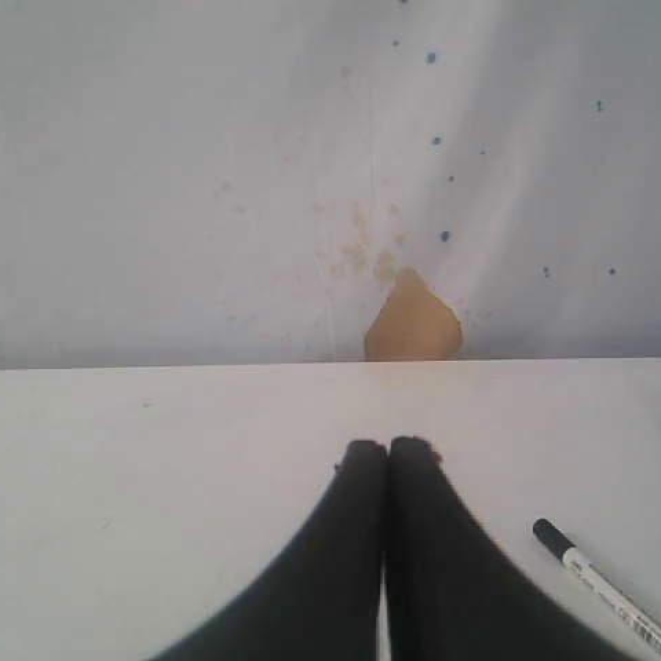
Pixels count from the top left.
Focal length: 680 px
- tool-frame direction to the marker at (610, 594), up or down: down
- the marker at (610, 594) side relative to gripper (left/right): right
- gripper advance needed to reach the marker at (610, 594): 0.20 meters
